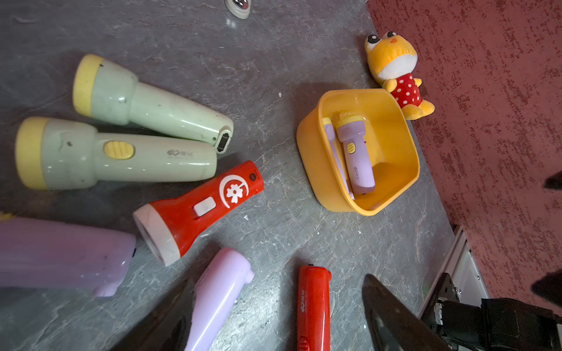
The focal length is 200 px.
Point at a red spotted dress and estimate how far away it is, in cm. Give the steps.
Pixel: (407, 91)
Opposite edges: (398, 77), (410, 103)
Size in the image = sqrt((410 - 398)^2 + (103 - 77)^2) = 29 px
True size: about 6.3 cm
Depth = focal length * true size / size in the image = 200 * 6.3 / 29 = 43.4 cm
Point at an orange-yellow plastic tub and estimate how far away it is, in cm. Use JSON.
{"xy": [393, 152], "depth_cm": 40.2}
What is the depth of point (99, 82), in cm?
14.2
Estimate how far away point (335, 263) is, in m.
0.286
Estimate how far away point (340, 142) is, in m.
0.350
